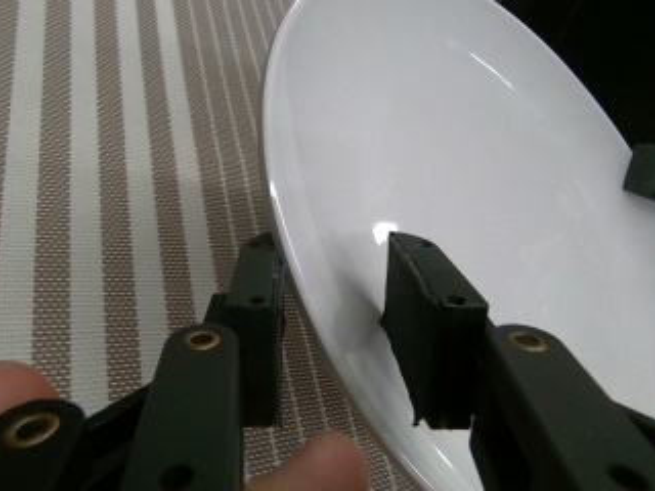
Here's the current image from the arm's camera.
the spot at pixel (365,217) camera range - 0.131 metres.
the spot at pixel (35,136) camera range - 0.177 metres.
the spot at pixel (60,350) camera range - 0.144 metres.
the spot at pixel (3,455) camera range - 0.048 metres.
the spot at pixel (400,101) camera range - 0.174 metres.
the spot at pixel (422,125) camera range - 0.177 metres.
